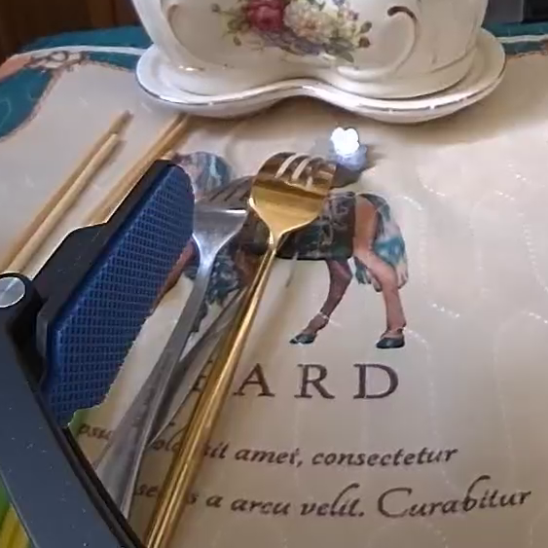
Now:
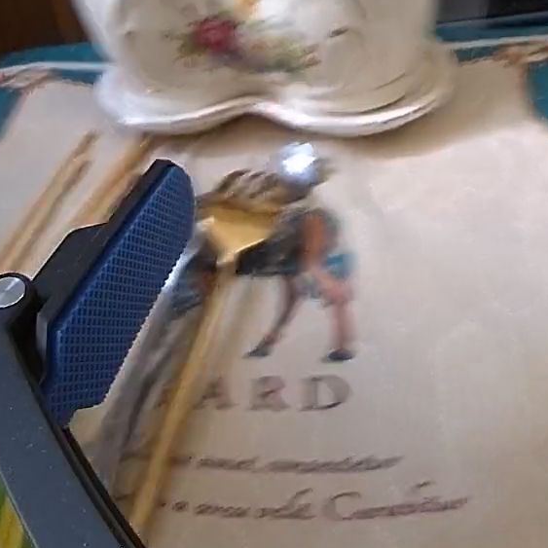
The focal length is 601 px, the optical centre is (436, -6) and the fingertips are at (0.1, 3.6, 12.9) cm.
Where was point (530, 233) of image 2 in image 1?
out of view
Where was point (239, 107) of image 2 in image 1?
[286, 89]
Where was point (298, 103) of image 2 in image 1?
[347, 86]
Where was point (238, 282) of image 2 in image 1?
[280, 267]
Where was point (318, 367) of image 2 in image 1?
[367, 355]
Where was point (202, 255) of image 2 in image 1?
[242, 238]
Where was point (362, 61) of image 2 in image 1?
[414, 45]
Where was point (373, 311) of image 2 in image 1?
[423, 299]
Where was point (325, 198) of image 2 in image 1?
[374, 183]
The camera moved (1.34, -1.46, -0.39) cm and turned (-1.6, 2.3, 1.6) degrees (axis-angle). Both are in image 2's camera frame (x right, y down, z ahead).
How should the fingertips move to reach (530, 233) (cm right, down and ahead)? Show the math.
Same point in image 1: out of view, so can't triangulate
Depth by eye ~ 21.8 cm
Right of the camera ~ 3.6 cm
Down from the camera ~ 9.3 cm
Offset = (right, down, depth) - fingertips = (3.6, 9.3, 21.8) - (0.1, 3.6, 12.9) = (3.5, 5.7, 8.9) cm
Between the fingers? no
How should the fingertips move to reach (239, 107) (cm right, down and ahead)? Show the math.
Same point in image 1: (286, 89)
Lens distortion: too large to triangulate
Depth by eye ~ 27.0 cm
Right of the camera ~ -9.3 cm
Down from the camera ~ 5.4 cm
Offset = (right, down, depth) - fingertips = (-9.3, 5.4, 27.0) - (0.1, 3.6, 12.9) = (-9.4, 1.8, 14.1) cm
Between the fingers? no
